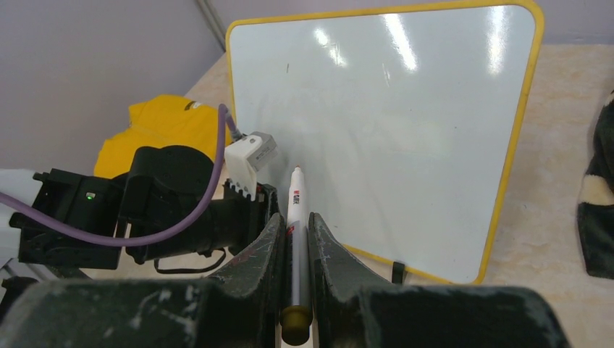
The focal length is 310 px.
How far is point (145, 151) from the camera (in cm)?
26.3
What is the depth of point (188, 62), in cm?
88.5
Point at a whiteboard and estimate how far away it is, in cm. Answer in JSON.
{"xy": [380, 93], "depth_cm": 32.1}
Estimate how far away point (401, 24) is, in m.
0.29
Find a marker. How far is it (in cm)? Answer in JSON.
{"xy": [297, 315], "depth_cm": 9.3}
